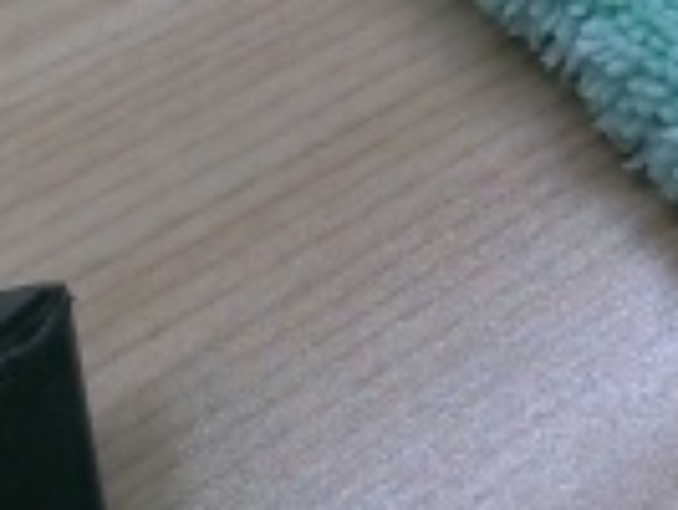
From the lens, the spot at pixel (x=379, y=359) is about 0.10 m away.
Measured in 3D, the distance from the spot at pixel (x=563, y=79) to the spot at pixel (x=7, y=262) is 0.06 m.
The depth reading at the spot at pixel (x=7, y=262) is 0.11 m.
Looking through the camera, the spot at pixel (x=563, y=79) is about 0.11 m away.
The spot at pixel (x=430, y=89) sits 0.12 m from the camera.
